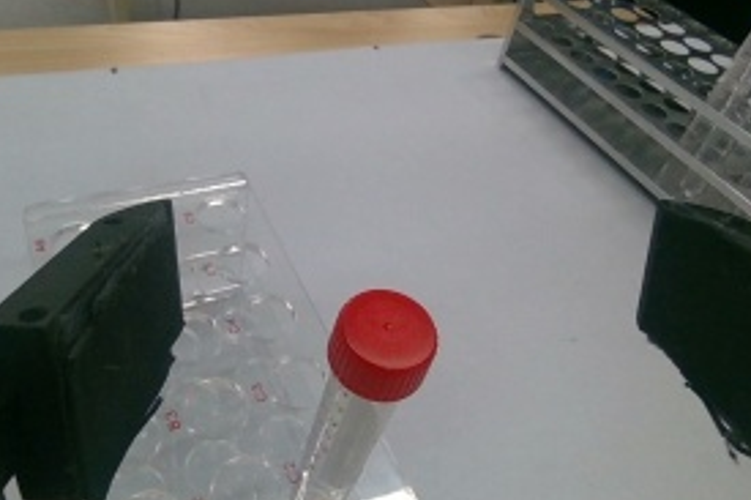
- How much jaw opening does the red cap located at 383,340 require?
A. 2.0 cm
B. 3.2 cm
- A
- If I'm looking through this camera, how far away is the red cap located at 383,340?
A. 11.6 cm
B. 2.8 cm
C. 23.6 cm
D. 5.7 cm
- A
